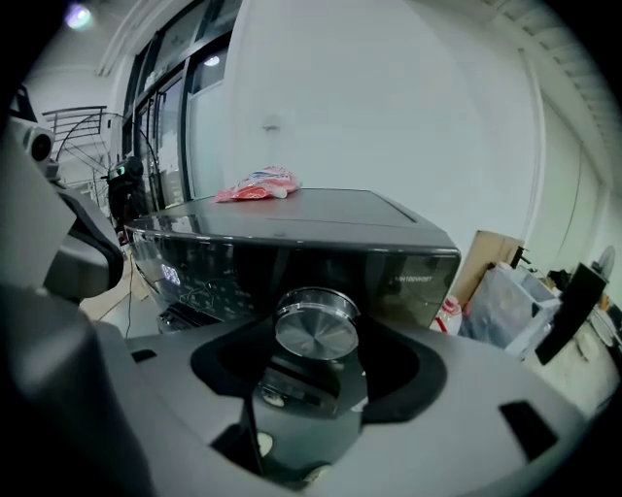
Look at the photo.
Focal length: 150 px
<question>If I'm looking through this camera, how far away is the spot at (252, 129)?
A: 71.4 cm B: 138.6 cm C: 269.1 cm D: 522.5 cm</question>
<answer>A</answer>
<question>Does the washing machine at (292, 218) or the spot at (291, 187) sit farther from the camera?
A: the washing machine at (292, 218) B: the spot at (291, 187)</question>
<answer>B</answer>
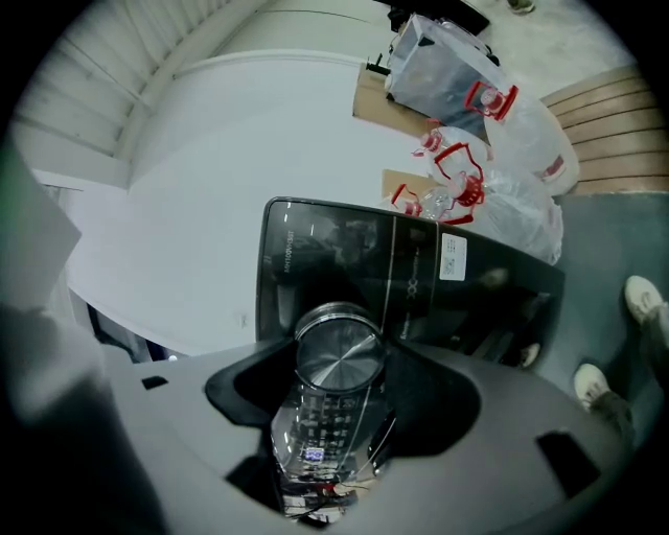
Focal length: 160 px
<question>If I'm looking through this camera, how far away is the dial at (337, 361)?
A: 9.4 cm B: 2.0 cm C: 20.4 cm D: 4.4 cm</question>
<answer>A</answer>
<question>Does the spot at (253, 260) or the spot at (399, 283) sit farther from the camera?
A: the spot at (253, 260) B: the spot at (399, 283)</question>
<answer>A</answer>
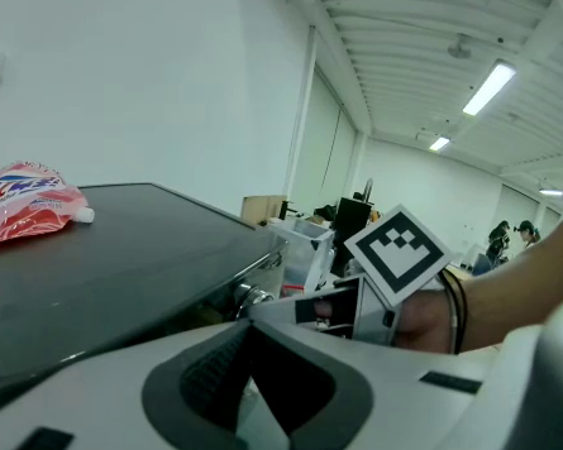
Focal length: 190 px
<question>If I'm looking through this camera, how far away is the dial at (251, 298)?
A: 36.0 cm B: 10.2 cm C: 67.9 cm D: 19.1 cm</question>
<answer>D</answer>
<question>Does the spot at (340, 119) or the spot at (81, 223) sit farther from the camera?
A: the spot at (81, 223) B: the spot at (340, 119)</question>
<answer>B</answer>
